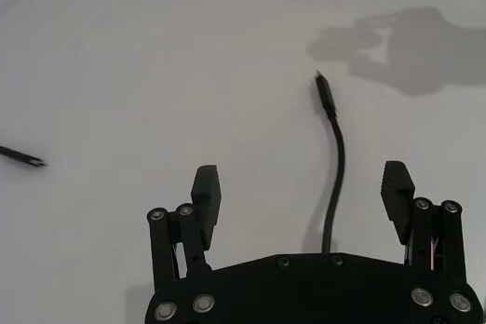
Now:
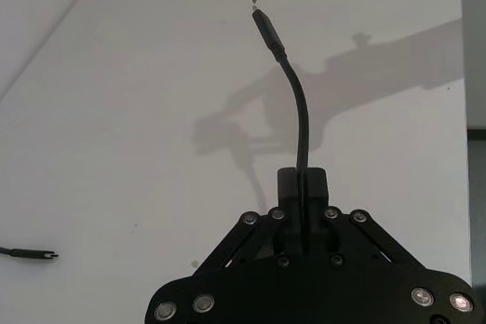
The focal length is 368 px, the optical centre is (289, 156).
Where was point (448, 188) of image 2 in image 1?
[480, 215]
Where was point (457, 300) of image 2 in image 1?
on the gripper
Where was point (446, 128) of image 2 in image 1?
out of view
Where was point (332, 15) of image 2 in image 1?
out of view
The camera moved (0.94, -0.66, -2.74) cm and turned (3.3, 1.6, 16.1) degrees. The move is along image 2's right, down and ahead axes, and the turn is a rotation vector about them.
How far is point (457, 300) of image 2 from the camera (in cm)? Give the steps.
In image 1: it moves with the camera, so can't triangulate
Depth: about 11.0 cm
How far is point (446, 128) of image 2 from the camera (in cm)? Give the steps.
In image 1: out of view, so can't triangulate
Depth: about 28.8 cm
